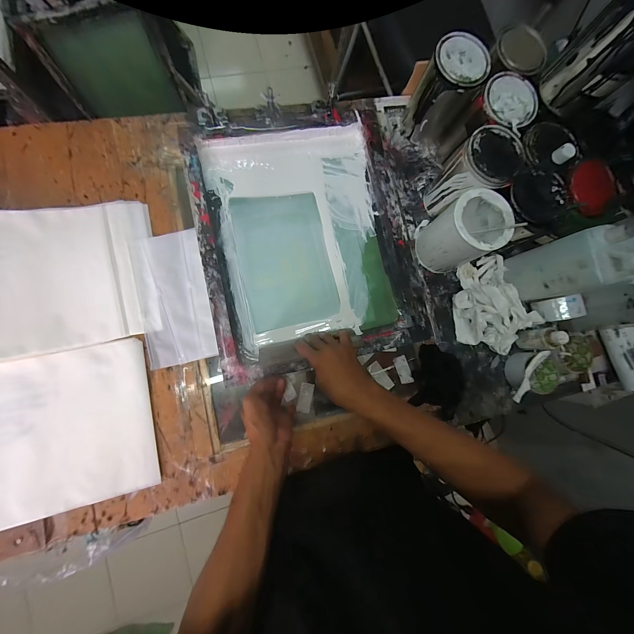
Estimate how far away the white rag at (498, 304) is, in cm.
57.2
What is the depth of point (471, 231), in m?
0.48
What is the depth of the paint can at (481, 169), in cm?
53.9
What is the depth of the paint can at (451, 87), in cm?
56.1
